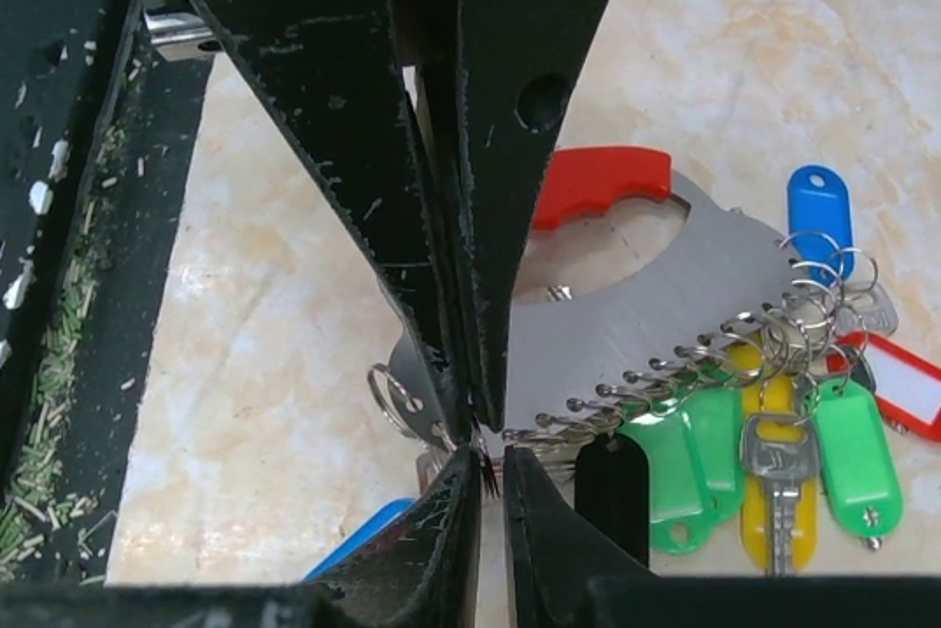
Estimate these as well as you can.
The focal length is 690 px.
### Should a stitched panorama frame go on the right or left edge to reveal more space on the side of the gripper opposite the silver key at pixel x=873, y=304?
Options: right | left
left

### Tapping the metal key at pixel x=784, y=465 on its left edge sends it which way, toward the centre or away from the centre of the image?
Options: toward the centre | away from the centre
away from the centre

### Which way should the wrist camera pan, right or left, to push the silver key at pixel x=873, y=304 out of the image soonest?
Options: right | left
left

